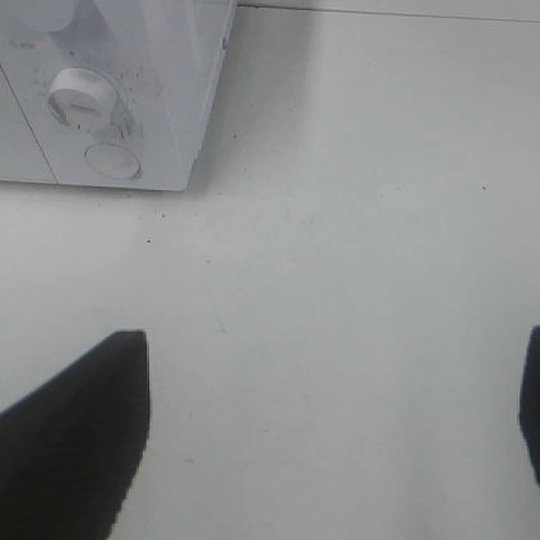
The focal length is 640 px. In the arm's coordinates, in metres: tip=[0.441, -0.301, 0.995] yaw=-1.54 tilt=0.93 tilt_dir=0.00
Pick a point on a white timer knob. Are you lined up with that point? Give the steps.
White timer knob: at (83, 98)
Where the gripper would land if lowered straight down: (307, 533)
Gap right in the picture ~ -0.134 m
Gap up in the picture ~ 0.214 m
Picture right, in the arm's axes = (cos(yaw), sin(yaw)) = (cos(-1.54), sin(-1.54)) = (0.031, -1.000)
Picture up, in the arm's axes = (-sin(yaw), cos(yaw)) = (1.000, 0.031)
Move = gap right * picture right + gap up * picture up = -0.134 * (0.031, -1.000) + 0.214 * (1.000, 0.031) = (0.210, 0.141) m
New position = tip + move = (0.441, -0.301) + (0.210, 0.141) = (0.651, -0.160) m
Distance to move = sqrt(0.210**2 + 0.141**2) = 0.253 m
Lined up (within 0.02 m)? 0.253 >= 0.02, so no
